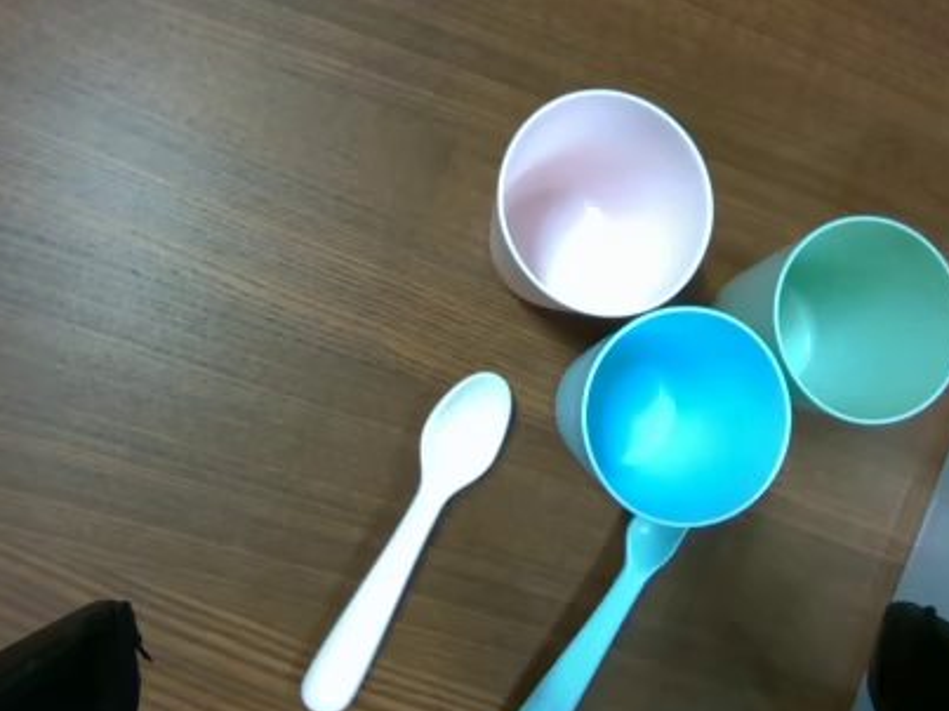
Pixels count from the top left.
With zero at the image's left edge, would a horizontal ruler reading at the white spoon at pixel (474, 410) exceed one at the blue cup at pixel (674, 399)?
No
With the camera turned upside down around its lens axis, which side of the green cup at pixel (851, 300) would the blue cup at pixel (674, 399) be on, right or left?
Right
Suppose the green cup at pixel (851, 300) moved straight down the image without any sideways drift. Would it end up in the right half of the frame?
Yes
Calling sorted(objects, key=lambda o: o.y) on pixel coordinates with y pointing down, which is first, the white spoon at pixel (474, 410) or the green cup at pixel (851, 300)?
The green cup
